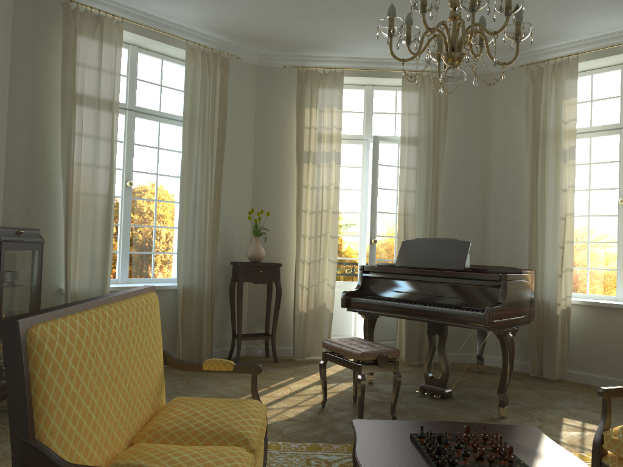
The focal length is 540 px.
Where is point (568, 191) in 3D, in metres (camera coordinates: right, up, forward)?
(2.69, 0.44, 5.64)

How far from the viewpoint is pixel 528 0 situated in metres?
4.84

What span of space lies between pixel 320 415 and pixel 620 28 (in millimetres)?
4717

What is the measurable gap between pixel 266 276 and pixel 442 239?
2100mm

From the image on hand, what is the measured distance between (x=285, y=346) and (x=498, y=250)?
2.77 meters

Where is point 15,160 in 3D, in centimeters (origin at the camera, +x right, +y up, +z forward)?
(-256, 63, 467)

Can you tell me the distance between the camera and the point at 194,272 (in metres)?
5.75

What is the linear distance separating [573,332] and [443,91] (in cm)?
305

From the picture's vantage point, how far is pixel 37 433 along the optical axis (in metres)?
1.48

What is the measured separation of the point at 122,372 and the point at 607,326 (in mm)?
5073

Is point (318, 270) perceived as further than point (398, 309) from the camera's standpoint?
Yes

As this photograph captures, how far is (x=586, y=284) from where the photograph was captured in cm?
593

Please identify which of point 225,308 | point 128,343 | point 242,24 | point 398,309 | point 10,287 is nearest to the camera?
point 128,343

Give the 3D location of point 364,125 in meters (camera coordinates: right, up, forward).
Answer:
(0.67, 1.37, 6.82)

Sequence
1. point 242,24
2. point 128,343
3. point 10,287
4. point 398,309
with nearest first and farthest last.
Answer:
point 128,343 → point 10,287 → point 398,309 → point 242,24

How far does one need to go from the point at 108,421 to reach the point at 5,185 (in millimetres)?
3476

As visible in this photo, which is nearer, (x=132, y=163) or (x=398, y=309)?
(x=398, y=309)

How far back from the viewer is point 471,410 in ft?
14.8

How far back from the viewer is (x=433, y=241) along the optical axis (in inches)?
193

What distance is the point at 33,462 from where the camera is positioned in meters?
1.44

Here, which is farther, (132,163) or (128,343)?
(132,163)

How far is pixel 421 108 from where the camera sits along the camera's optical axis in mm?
6357

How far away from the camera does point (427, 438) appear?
2.24 meters
